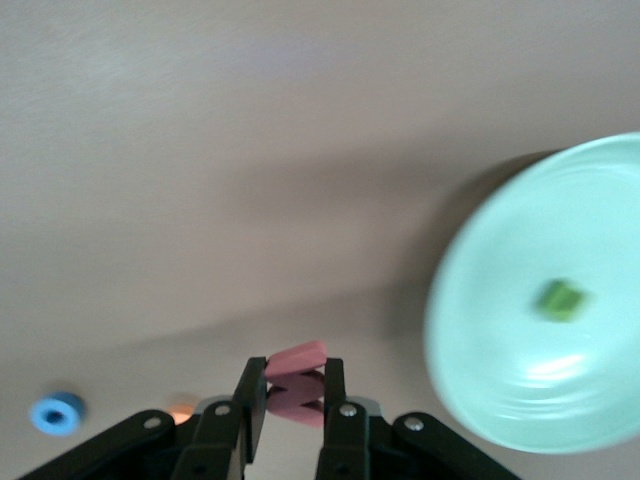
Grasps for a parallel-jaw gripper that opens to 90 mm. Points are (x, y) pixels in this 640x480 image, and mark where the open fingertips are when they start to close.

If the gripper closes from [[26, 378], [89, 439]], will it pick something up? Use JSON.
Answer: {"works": true}

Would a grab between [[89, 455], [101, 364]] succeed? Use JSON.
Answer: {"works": false, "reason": "slips"}

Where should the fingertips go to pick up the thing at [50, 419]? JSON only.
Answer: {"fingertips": [[24, 389], [98, 427]]}

